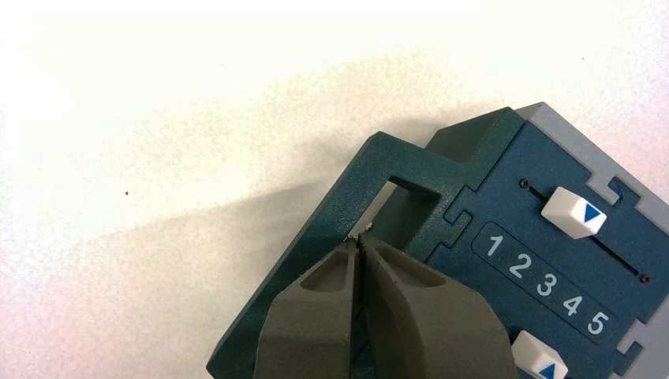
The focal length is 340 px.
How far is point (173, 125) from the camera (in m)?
0.21
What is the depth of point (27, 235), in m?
0.20
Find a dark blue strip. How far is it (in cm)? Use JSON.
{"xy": [543, 280], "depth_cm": 14.3}
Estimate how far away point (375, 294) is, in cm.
11.0
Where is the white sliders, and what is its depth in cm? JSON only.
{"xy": [573, 212], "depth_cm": 12.7}
